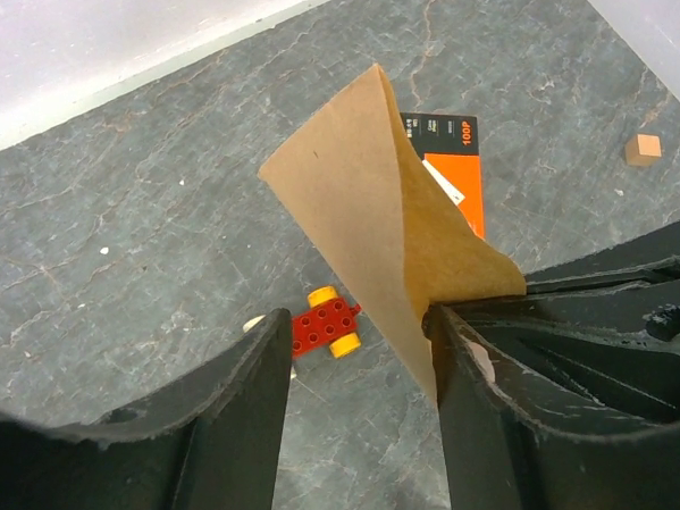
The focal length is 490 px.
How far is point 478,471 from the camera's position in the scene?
87 mm

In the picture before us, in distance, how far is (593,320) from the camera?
110 mm

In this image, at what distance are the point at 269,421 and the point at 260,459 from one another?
0.033 feet

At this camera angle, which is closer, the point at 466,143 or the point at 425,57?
the point at 466,143

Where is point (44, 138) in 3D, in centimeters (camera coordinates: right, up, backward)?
(-29.9, 11.9, -51.2)

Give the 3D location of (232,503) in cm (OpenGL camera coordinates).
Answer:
(-1.8, -4.2, -8.3)

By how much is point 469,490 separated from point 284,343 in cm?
5.9

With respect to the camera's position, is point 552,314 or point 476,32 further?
point 476,32

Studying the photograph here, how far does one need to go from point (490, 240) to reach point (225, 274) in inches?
10.53

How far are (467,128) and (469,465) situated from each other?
1.376 feet

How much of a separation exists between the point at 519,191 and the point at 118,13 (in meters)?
0.439

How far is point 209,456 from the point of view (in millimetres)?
71

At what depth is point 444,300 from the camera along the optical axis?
15.0 cm

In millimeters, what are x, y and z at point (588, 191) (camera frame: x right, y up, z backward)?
(271, 69, -518)

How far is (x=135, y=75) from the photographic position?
1.756 feet

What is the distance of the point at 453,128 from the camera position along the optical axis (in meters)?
0.468

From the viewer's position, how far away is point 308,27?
567 millimetres

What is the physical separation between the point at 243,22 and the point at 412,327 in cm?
51.2

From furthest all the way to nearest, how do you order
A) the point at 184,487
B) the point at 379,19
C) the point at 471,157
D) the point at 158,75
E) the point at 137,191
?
the point at 379,19
the point at 158,75
the point at 137,191
the point at 471,157
the point at 184,487

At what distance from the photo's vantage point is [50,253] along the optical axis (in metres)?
0.477

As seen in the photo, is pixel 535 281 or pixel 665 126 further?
pixel 665 126

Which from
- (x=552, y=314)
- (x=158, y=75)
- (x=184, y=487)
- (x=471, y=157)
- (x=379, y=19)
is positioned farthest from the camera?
(x=379, y=19)

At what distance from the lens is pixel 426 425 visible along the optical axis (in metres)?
0.441
